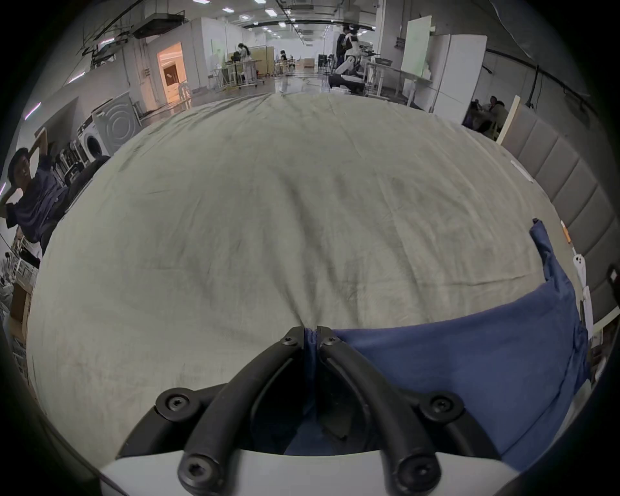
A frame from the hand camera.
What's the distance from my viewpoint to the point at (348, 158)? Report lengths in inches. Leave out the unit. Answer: 9.2
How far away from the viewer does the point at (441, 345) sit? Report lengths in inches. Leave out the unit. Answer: 4.0
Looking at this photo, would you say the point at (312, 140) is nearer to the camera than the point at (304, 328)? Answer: No.
